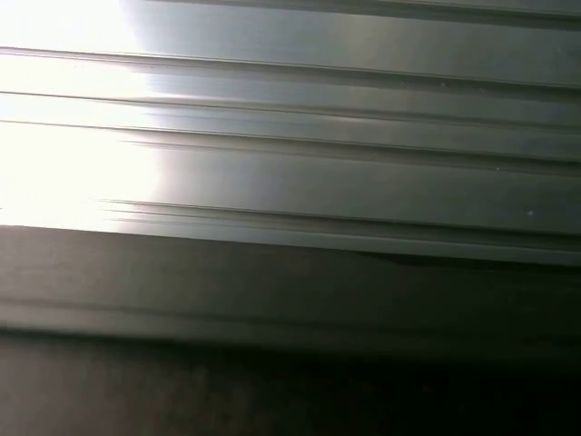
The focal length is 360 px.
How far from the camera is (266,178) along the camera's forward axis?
0.715 feet

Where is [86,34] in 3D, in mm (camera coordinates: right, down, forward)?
(-111, -102, 192)

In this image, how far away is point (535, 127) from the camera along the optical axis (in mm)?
197

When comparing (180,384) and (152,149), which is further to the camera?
(152,149)

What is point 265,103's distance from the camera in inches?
7.74

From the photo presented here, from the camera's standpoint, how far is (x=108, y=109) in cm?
19.8

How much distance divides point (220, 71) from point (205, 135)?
0.036 m

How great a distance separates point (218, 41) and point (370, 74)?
84 mm

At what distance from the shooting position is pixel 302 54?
19.2 centimetres

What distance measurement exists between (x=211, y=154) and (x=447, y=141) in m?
0.135

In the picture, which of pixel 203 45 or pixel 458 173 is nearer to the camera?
pixel 203 45

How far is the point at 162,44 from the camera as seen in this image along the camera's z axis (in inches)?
7.57

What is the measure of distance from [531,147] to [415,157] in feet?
0.216

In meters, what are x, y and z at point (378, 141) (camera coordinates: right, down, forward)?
(0.049, -0.046, 0.201)

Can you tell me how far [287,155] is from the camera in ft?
0.692

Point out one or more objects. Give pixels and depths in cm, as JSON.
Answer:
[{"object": "ribbed metal panel", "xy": [290, 135], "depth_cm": 20.0}]

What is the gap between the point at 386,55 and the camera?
19.2 cm
